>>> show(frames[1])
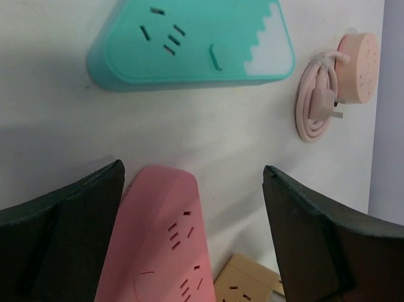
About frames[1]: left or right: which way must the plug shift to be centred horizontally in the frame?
left

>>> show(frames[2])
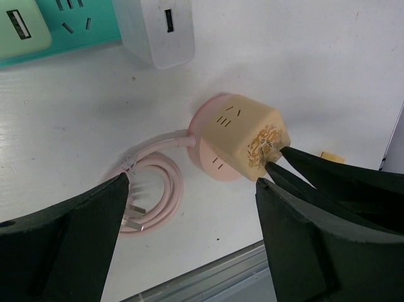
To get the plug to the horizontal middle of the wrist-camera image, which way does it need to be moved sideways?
right

